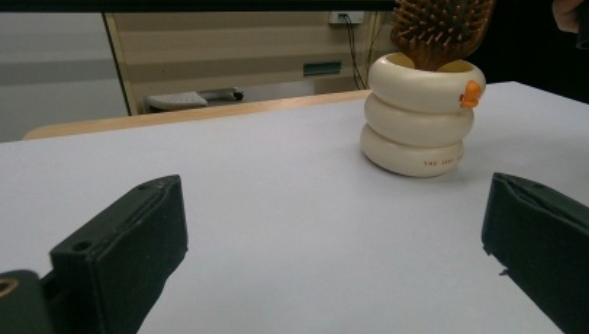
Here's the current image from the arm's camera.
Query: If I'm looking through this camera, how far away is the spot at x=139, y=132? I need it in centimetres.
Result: 37 centimetres
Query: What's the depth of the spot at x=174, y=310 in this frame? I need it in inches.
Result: 7 inches
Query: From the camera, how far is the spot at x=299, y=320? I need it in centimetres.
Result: 17 centimetres
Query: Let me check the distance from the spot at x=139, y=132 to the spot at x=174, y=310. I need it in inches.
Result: 10 inches
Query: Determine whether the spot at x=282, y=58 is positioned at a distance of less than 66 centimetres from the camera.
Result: no
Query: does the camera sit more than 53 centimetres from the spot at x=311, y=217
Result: no
